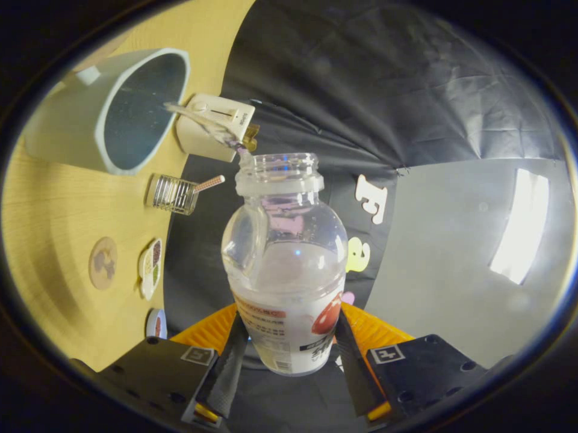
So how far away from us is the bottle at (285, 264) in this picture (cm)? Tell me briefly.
From where the picture was taken, the bottle at (285, 264) is about 8.0 cm away.
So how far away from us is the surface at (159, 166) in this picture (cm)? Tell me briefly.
From where the picture was taken, the surface at (159, 166) is about 34.0 cm away.
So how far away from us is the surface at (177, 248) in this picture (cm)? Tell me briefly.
From where the picture was taken, the surface at (177, 248) is about 68.5 cm away.
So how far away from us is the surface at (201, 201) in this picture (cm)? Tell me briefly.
From where the picture was taken, the surface at (201, 201) is about 73.7 cm away.
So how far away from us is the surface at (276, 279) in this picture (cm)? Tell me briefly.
From where the picture was taken, the surface at (276, 279) is about 7.9 cm away.
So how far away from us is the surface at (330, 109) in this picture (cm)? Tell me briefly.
From where the picture was taken, the surface at (330, 109) is about 80.6 cm away.
